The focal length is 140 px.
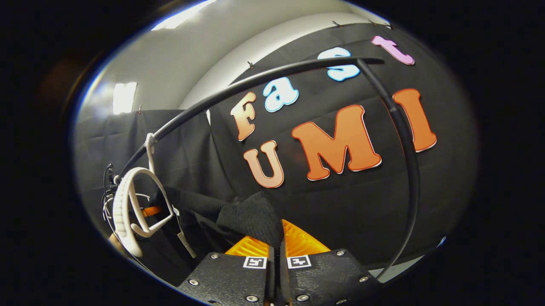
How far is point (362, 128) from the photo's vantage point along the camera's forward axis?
46.8cm

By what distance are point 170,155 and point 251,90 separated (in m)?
0.982

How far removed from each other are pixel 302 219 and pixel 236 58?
1.722 meters

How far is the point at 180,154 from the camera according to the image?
109.4cm

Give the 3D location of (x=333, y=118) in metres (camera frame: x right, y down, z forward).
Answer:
(0.270, -0.191, 0.544)

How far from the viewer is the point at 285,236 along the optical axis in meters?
0.098

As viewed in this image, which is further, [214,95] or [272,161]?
[272,161]

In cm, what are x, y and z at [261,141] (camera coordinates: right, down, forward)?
(-7.4, -10.7, 84.2)

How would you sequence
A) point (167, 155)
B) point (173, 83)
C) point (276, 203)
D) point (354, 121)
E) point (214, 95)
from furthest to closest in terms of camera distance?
1. point (173, 83)
2. point (167, 155)
3. point (276, 203)
4. point (354, 121)
5. point (214, 95)

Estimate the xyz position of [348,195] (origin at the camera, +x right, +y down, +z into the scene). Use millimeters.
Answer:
(348, 206, 531)

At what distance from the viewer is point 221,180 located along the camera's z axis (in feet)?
3.735

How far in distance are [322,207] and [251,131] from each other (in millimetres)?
690

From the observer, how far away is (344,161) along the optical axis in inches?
20.96

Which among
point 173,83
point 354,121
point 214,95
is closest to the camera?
point 214,95

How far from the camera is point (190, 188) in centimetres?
102.6

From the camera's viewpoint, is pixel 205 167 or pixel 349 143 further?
pixel 205 167

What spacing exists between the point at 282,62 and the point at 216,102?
2.630 ft

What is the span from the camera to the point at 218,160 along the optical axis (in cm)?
120.4

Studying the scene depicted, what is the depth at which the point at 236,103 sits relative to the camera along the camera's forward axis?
3.297ft

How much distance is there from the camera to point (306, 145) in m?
0.640

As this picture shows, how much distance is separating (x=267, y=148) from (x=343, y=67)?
0.682 m

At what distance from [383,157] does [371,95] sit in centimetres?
30.8
